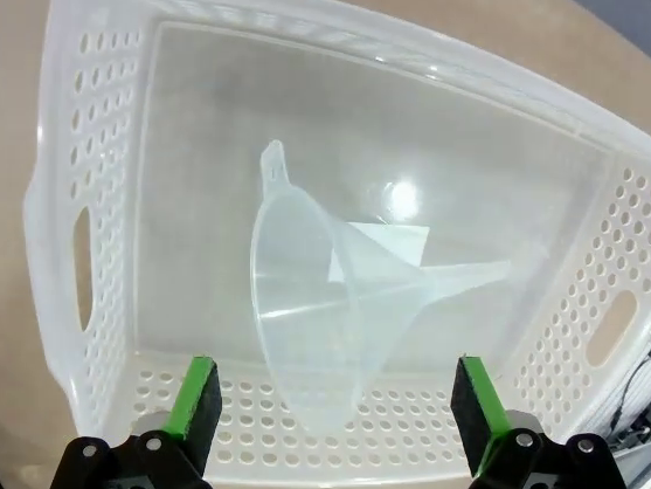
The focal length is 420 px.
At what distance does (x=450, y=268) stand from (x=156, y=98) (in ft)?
0.593

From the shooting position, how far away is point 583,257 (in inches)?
9.39

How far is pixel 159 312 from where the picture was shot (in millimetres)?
224

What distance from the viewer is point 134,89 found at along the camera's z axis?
160 mm

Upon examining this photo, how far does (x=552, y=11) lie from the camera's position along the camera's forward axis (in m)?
0.170

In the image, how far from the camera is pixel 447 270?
238mm

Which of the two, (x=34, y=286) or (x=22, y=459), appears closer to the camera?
(x=34, y=286)

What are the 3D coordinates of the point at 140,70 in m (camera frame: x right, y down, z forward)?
(-0.079, -0.074, 0.158)

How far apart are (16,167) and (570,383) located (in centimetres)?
34.5

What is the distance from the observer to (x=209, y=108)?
0.176 meters

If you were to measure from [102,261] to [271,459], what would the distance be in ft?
0.434

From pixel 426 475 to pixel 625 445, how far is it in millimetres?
809

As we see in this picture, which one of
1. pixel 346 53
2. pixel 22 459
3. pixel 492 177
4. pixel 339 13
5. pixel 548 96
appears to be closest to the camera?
pixel 339 13

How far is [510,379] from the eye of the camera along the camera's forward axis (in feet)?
0.942

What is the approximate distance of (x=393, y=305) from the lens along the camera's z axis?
245 mm

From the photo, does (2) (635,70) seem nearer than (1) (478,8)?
No

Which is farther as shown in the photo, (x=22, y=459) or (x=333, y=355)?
(x=22, y=459)

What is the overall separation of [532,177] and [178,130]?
7.34 inches

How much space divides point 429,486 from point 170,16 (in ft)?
1.462

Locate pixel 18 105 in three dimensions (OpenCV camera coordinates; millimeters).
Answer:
(-147, -66, 157)

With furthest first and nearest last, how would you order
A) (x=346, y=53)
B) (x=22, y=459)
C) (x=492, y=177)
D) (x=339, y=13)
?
(x=22, y=459) → (x=492, y=177) → (x=346, y=53) → (x=339, y=13)

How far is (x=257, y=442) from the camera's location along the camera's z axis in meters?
0.210

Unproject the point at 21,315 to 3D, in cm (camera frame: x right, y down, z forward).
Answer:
(-18.7, 4.3, 21.0)
